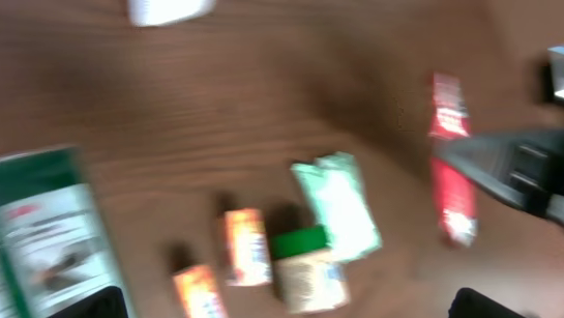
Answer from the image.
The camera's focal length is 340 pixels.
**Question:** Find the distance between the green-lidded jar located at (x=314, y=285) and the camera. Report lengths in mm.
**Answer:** 339

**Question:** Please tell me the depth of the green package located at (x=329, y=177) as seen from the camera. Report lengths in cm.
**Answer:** 42.6

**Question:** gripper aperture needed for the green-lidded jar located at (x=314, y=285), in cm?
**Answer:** 6.4

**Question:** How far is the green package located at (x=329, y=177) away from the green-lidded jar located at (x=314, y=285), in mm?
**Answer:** 144

